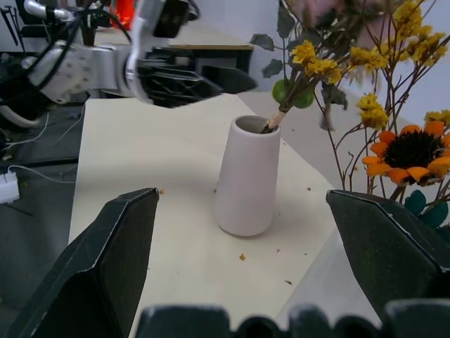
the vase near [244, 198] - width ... 0.068 m
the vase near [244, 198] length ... 0.145 m
